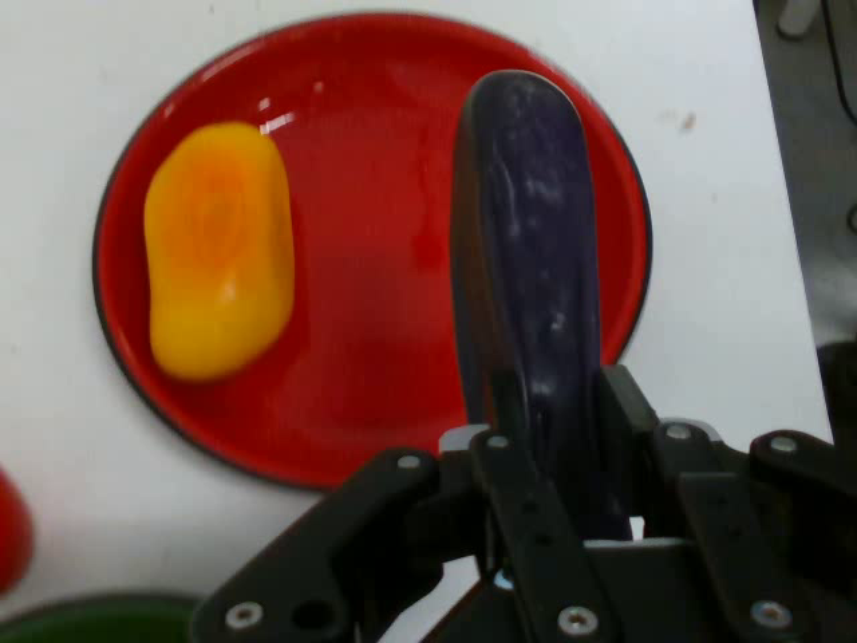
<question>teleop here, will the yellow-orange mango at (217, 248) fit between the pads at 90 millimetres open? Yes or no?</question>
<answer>yes</answer>
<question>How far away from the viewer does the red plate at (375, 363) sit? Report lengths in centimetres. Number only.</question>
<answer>37.0</answer>
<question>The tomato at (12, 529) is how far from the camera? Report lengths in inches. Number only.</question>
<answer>12.3</answer>
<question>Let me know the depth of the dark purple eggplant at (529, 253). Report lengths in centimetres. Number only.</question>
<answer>19.6</answer>
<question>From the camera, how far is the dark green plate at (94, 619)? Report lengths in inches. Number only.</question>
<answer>11.8</answer>
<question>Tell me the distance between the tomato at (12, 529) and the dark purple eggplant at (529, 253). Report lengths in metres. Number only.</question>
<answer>0.237</answer>
